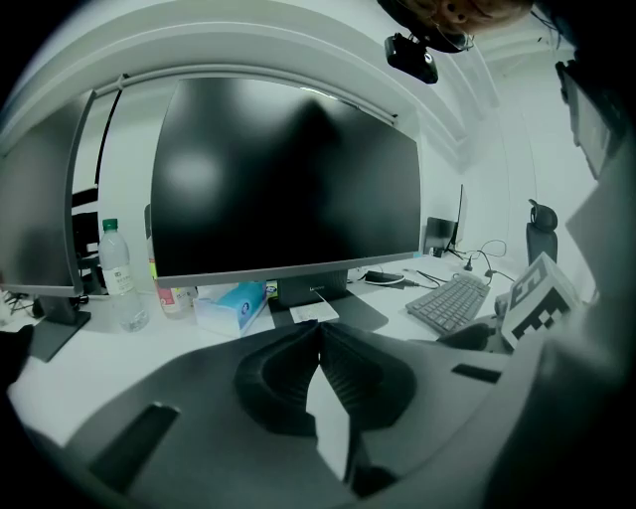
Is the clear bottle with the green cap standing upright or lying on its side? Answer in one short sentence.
The bottle is standing upright.

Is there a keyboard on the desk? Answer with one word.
Yes

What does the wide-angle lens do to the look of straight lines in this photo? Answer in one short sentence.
It makes many straight lines look curved, especially towards the edges.

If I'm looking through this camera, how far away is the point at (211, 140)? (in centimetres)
approximately 14 centimeters

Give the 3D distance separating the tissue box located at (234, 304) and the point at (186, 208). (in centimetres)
approximately 16 centimeters

